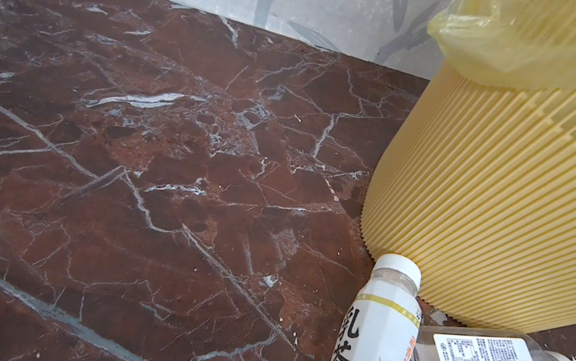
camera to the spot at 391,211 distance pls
30.9 cm
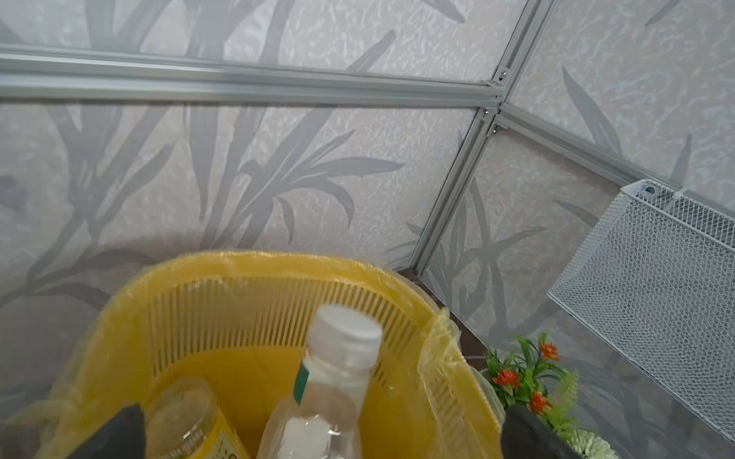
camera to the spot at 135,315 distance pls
23.2 cm
